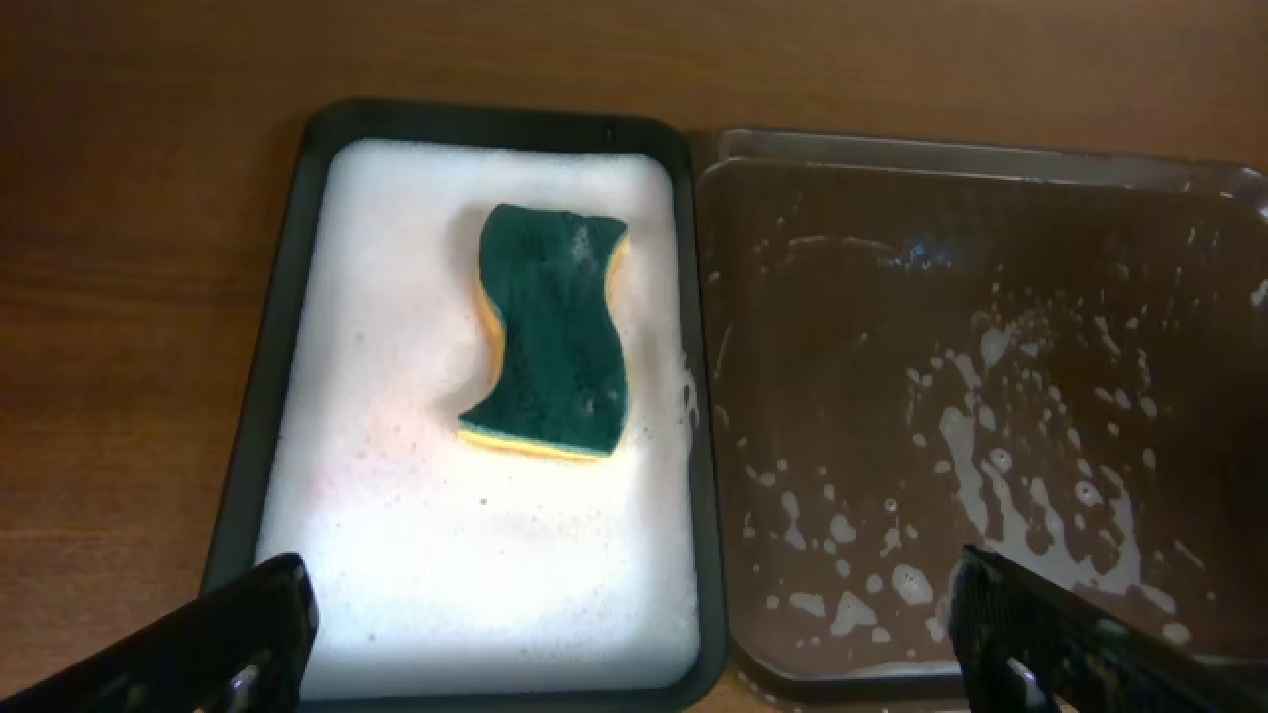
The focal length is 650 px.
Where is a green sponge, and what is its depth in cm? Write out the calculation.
Pixel: (551, 412)
Edges: (489, 326), (618, 341)
Size in pixels = sqrt((618 - 489)**2 + (341 - 326)**2) = 130 px
True size ~ 5.7 cm
Depth = focal length * true size / size in pixels = 650 * 5.7 / 130 = 28.5 cm
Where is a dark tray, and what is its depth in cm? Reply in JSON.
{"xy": [353, 119], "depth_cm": 32.1}
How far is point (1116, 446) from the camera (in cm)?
33.3
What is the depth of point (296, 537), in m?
0.250
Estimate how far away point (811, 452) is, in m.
0.309
